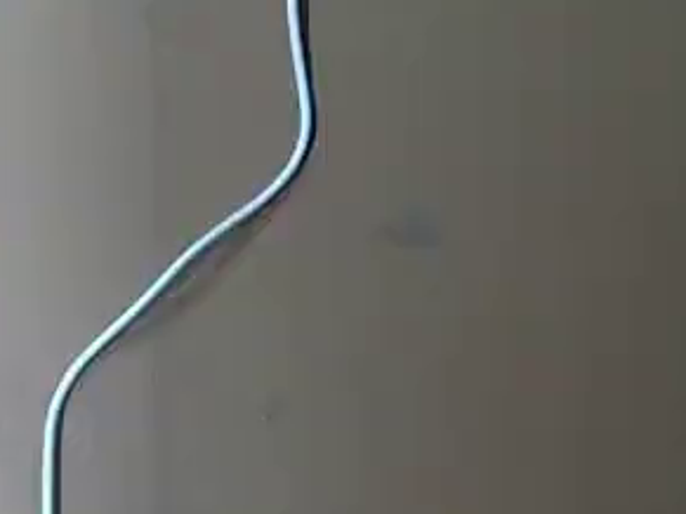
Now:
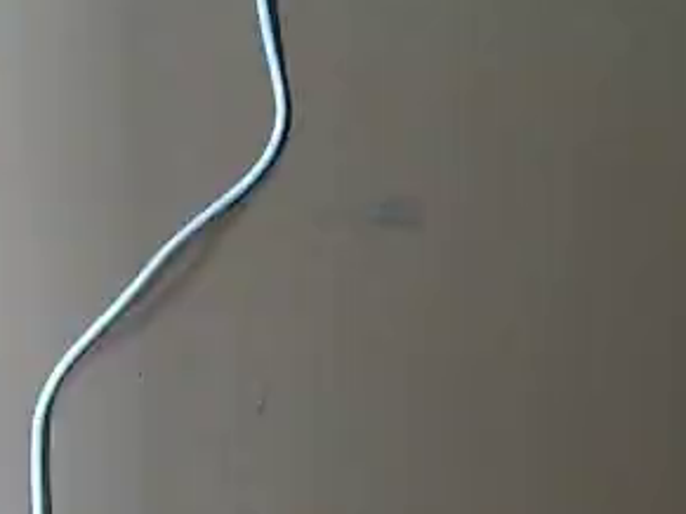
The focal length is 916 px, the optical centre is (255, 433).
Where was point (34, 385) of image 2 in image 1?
[49, 381]
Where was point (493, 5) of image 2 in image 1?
[524, 27]
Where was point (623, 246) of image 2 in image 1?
[638, 274]
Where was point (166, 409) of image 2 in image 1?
[178, 410]
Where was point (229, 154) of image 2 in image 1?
[253, 162]
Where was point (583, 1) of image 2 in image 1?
[614, 27]
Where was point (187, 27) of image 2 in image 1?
[218, 33]
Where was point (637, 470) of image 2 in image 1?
[638, 495]
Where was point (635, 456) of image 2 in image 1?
[637, 481]
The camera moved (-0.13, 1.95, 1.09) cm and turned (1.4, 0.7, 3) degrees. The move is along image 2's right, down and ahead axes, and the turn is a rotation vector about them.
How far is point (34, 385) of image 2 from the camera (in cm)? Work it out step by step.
Match in image 1: (49, 381)
Lens distortion: small
Without the rotation = (49, 381) rotated by (-1.4, -0.7, -3) degrees = (36, 414)
Shift in y = 414 - 385 = 29 px
Pixels from centre = 414 - 433 = -19 px
Depth = (focal length * move down - pixels from centre * move ahead) / shift = (916 * 1.95 - (-19) * 1.09) / 29 = (1786.2 - (-20.71)) / 29 = 1806.91 / 29 = 62.3 cm
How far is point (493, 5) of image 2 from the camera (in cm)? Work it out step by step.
Match in image 1: (524, 27)
Lens distortion: small
Without the rotation = (524, 27) rotated by (-1.4, -0.7, -3) degrees = (488, 42)
Shift in y = 42 - 5 = 37 px
Pixels from centre = 42 - 433 = -391 px
Depth = (focal length * move down - pixels from centre * move ahead) / shift = (916 * 1.95 - (-391) * 1.09) / 37 = (1786.2 - (-426.19)) / 37 = 2212.39 / 37 = 59.8 cm
